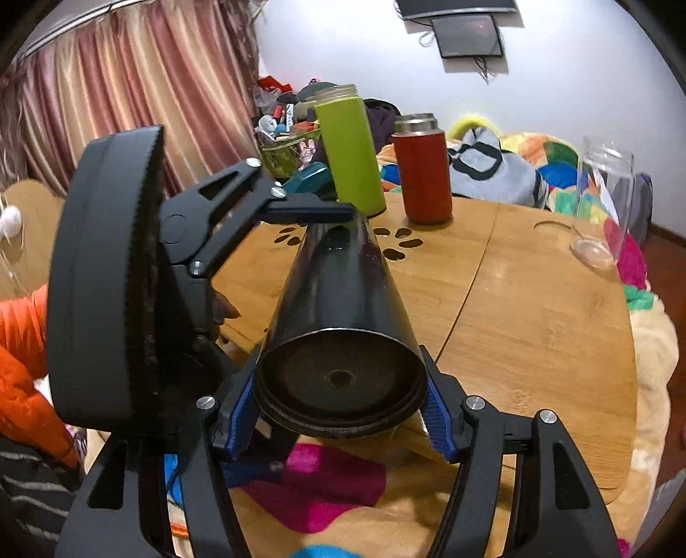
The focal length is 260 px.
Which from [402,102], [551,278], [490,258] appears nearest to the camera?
[551,278]

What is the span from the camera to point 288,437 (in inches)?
4.68

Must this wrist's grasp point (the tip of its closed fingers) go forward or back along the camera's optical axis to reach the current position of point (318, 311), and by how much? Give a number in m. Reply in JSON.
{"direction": "back", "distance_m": 0.038}

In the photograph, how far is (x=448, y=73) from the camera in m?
1.132

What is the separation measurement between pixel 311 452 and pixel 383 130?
1071 millimetres

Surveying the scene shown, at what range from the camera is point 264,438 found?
115mm

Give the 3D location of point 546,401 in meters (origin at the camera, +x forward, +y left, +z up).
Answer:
(0.106, -0.121, -0.067)

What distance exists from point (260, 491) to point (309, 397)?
0.136 metres

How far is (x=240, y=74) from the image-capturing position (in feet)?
5.163

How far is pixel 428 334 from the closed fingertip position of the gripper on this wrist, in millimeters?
74

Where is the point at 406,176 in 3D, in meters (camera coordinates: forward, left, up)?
(0.268, -0.077, 0.119)

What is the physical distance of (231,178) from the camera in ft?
0.457

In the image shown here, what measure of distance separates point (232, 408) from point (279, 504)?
5.18 inches

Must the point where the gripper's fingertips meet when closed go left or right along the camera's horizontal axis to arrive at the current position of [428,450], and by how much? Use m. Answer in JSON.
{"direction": "right", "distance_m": 0.047}

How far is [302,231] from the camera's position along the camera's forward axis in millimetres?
357

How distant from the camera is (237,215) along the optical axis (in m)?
0.133

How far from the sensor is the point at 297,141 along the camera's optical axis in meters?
1.608

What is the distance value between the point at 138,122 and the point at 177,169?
0.497 m

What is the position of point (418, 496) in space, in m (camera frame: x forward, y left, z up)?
(0.125, -0.053, -0.138)

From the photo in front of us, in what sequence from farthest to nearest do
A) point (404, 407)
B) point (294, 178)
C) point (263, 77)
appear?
point (263, 77)
point (294, 178)
point (404, 407)

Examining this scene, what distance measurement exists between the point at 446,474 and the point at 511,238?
0.758 ft

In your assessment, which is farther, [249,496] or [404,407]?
[249,496]

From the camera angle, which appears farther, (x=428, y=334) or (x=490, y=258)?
(x=490, y=258)

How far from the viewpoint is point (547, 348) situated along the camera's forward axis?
0.431ft

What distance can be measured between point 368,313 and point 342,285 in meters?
0.021

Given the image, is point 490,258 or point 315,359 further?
point 490,258

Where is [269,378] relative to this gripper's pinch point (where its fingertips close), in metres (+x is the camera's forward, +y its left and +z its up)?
(-0.041, 0.025, 0.003)
